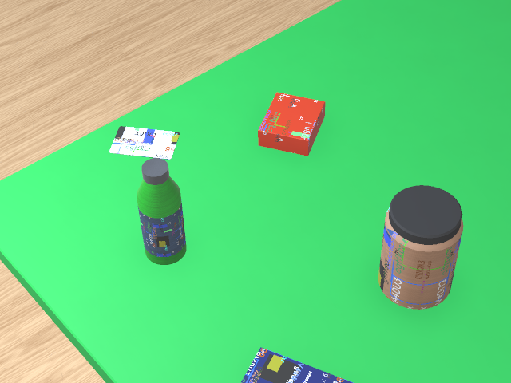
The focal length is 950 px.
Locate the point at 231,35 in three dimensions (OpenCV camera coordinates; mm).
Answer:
(-70, -448, 2726)

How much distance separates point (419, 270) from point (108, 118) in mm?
1587

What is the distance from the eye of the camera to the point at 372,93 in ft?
4.433

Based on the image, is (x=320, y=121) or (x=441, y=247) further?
(x=320, y=121)

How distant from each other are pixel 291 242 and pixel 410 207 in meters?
0.189

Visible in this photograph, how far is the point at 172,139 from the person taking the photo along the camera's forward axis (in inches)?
50.85

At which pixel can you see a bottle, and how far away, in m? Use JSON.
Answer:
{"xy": [160, 214], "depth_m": 1.074}

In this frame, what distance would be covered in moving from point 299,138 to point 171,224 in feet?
0.800

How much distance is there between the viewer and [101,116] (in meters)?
2.492

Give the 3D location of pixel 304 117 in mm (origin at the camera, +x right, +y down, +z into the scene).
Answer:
(66, -99, 1275)

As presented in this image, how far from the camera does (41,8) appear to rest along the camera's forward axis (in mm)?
2837

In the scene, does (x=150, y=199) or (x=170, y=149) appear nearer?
(x=150, y=199)

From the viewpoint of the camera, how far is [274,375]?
3.332 feet

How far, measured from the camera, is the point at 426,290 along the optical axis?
1.053m

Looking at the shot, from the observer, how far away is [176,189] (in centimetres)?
107.9

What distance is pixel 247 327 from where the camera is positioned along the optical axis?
1.072 m

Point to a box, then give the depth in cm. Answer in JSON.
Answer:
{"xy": [291, 124], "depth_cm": 126.6}

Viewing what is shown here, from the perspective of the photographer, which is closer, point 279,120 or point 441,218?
point 441,218

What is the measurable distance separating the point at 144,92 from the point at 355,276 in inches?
60.54
